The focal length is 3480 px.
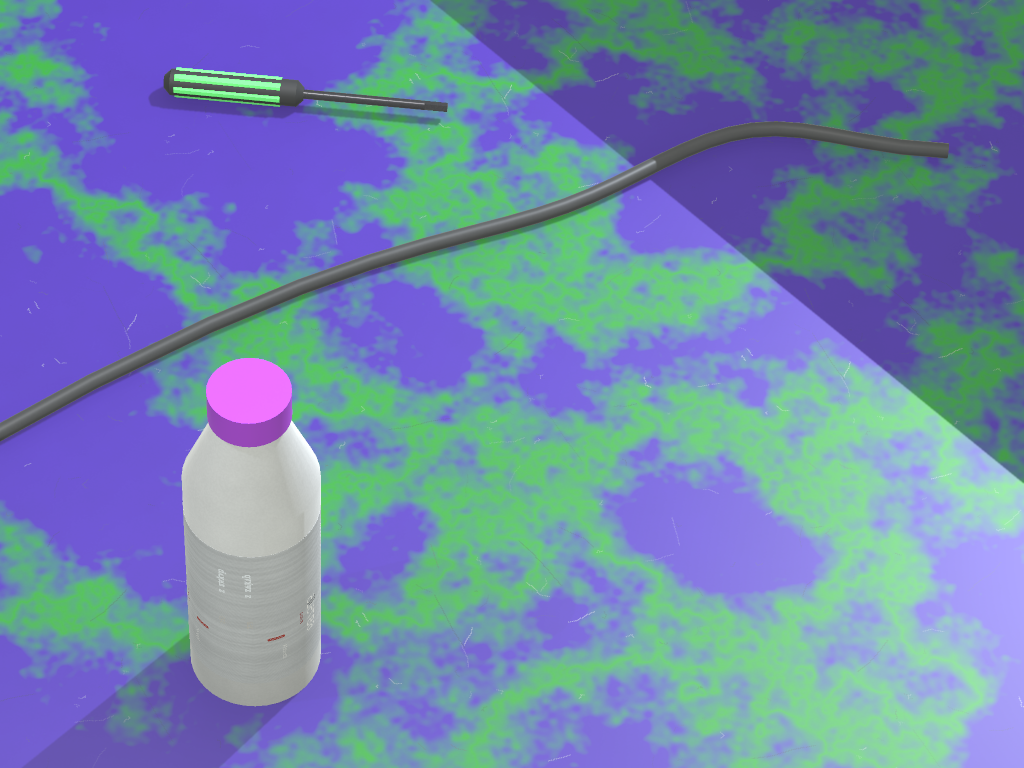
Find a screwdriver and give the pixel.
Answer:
(269, 90)

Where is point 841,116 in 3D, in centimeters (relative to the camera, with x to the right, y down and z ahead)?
(14.5, -11.8, 153.5)

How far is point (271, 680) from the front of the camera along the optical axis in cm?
130.9

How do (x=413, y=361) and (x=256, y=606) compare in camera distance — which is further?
(x=413, y=361)

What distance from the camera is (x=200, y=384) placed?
4.662 feet

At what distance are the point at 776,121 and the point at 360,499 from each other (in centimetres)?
27.5

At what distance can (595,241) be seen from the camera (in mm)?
1481

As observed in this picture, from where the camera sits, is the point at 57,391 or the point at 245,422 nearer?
the point at 245,422

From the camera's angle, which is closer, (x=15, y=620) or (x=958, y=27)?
(x=15, y=620)

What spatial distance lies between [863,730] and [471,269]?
27.5cm

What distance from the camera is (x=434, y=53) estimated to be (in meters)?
1.549

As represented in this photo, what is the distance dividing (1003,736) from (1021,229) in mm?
265

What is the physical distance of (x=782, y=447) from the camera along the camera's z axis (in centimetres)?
141.2

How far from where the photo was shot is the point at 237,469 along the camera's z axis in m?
1.224

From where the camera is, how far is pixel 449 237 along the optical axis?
57.88 inches

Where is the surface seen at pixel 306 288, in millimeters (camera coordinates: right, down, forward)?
(-86, -40, 1450)

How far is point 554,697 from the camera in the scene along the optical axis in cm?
132.8

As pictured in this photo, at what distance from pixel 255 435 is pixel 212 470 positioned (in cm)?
2.8
